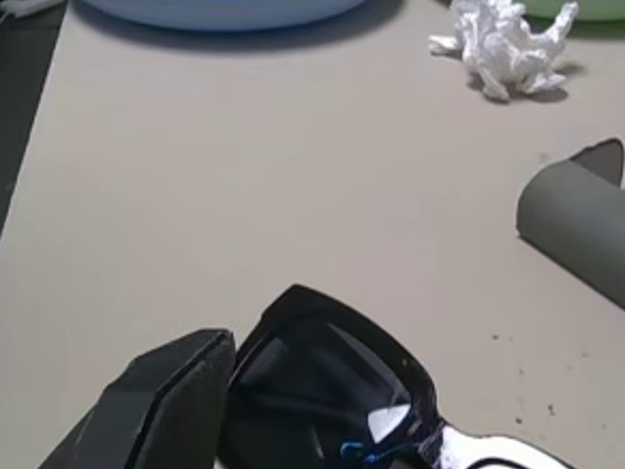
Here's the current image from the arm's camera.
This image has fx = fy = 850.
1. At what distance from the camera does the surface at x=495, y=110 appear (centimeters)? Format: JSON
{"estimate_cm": 37.6}
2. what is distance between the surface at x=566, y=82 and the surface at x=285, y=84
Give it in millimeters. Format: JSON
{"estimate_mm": 134}
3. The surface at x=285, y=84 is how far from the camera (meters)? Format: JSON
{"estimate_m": 0.389}
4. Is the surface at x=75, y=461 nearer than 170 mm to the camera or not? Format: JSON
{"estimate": true}
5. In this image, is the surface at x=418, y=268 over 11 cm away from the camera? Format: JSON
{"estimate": true}
